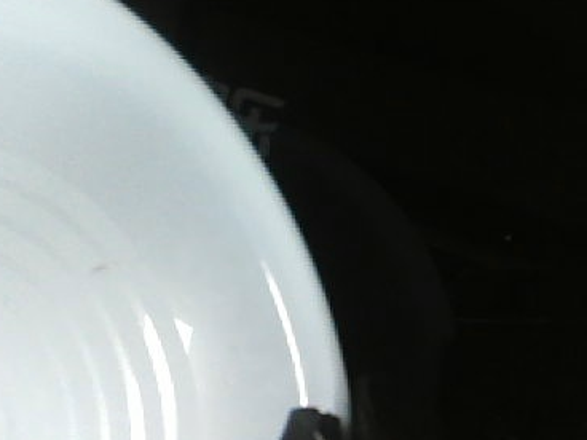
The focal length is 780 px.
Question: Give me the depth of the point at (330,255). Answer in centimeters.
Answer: The point at (330,255) sits 18.4 centimeters from the camera.

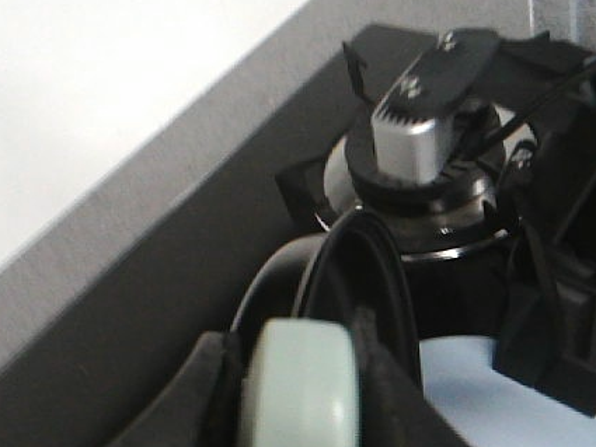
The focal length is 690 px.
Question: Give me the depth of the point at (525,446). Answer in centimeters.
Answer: The point at (525,446) sits 31.9 centimeters from the camera.

